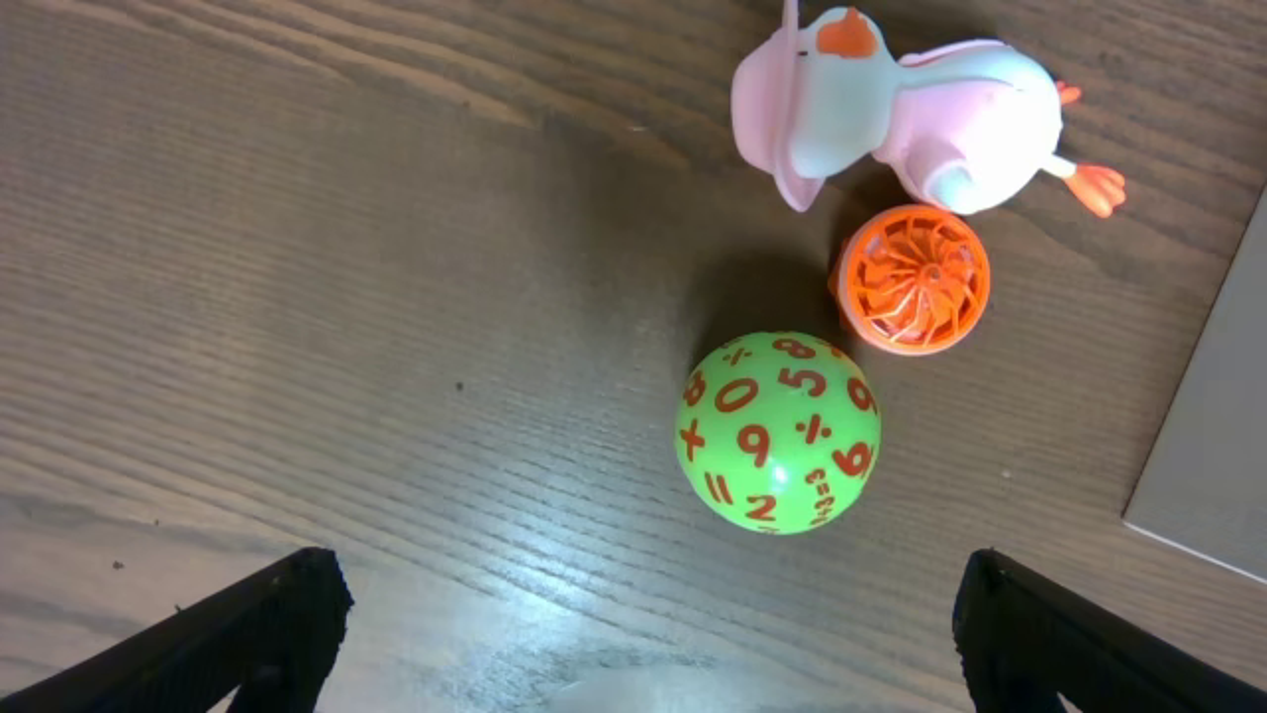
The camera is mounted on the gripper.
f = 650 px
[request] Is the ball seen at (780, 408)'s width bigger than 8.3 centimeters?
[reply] No.
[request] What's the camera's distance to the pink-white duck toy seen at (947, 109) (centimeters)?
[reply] 19.6 centimeters, roughly.
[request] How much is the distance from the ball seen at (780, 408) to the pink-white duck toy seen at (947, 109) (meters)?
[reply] 0.106 meters
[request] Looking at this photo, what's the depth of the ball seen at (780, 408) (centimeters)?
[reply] Depth: 18.3 centimeters.
